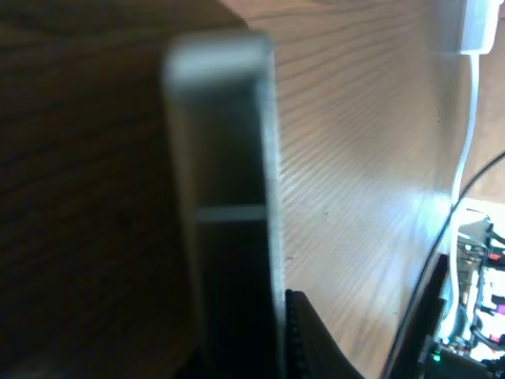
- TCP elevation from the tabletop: 19mm
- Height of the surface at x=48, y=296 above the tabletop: 0mm
